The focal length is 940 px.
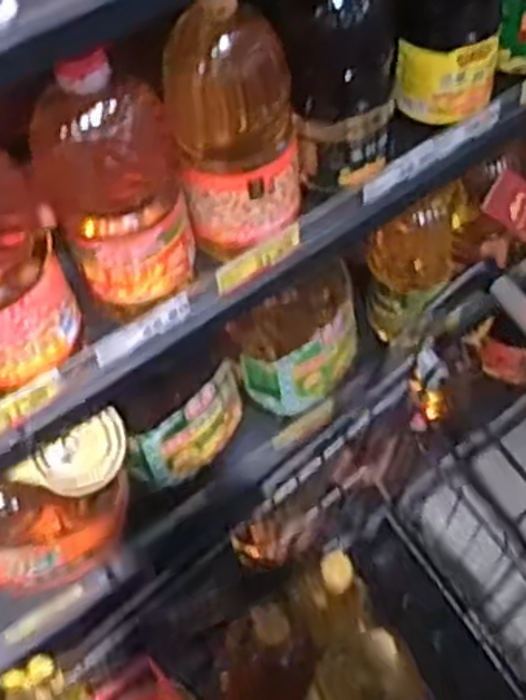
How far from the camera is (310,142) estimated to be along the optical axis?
82.6 cm

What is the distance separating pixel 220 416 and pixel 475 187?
1.325 ft

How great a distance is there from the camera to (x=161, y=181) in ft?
2.410

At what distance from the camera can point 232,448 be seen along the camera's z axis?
118.0 cm

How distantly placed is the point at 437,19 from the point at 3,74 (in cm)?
38.3

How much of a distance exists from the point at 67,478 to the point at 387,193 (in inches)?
15.74

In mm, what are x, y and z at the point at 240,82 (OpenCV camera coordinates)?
(-19, -215, 735)

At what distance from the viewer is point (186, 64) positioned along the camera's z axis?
72.6 cm

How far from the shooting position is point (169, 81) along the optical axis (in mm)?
733

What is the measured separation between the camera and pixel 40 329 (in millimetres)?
749

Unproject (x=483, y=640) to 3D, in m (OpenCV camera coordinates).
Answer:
(0.213, 0.272, 0.949)

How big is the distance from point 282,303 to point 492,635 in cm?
39.7

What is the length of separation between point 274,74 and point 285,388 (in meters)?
0.475

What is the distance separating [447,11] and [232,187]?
247 millimetres

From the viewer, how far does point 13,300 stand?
0.715 m

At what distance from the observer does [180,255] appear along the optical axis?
805 mm

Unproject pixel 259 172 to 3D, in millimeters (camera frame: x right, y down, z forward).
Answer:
(-3, -149, 774)

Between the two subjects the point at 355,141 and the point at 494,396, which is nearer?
the point at 355,141

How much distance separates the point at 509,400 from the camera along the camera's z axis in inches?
59.66
